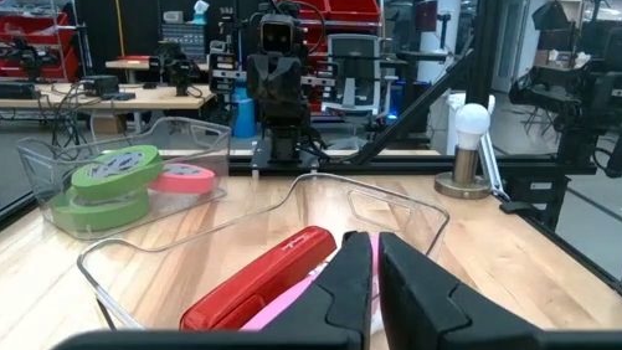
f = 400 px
Which lies at the greater depth: pixel (x=592, y=313) or pixel (x=207, y=109)? Tell me briefly.
It would be pixel (x=207, y=109).

Which lies at the greater depth: pixel (x=524, y=34) or pixel (x=157, y=160)? Tell me briefly.
It would be pixel (x=524, y=34).

Which lies at the greater depth: pixel (x=1, y=80) or pixel (x=241, y=150)? Tell me briefly.
It would be pixel (x=1, y=80).

how far away is pixel (x=113, y=88) from the camera in this shot
Tell me briefly.
It's roughly 2.10m from the lens.

